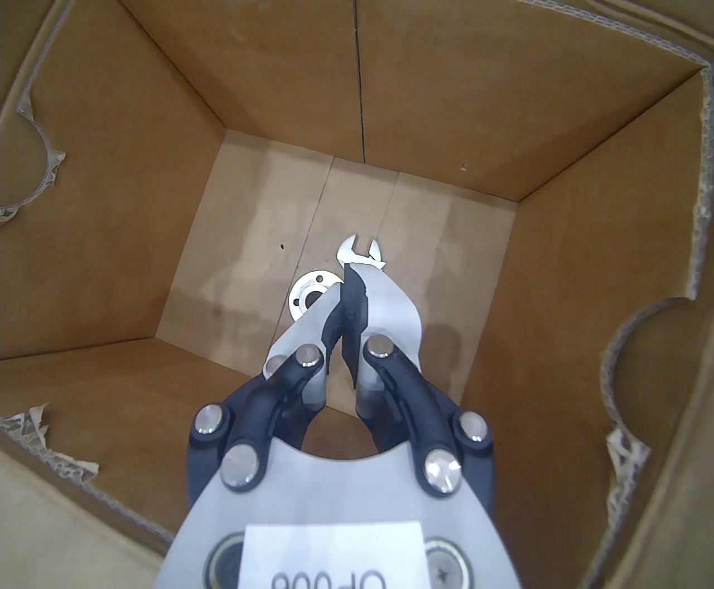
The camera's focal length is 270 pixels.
Input: What distance is the spot at pixel (541,19) from the camera at, in inches? Answer in JSON.
Output: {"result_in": 3.4}
Input: How far from the spot at pixel (182,387) is the wrench near (360,255), in inches? Answer in JSON.
Output: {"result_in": 6.7}
Input: How far away does the white sticker near (334,556) sit from the point where this was shot, in inches? Answer in JSON.
Output: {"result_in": 1.8}
Input: What's the range from the camera to the box near (445,111), in inches? Answer in JSON.
Output: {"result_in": 5.9}
Input: What's the distance to the spot at pixel (391,159) from the camera position, in inches? Answer in JSON.
Output: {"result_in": 8.7}
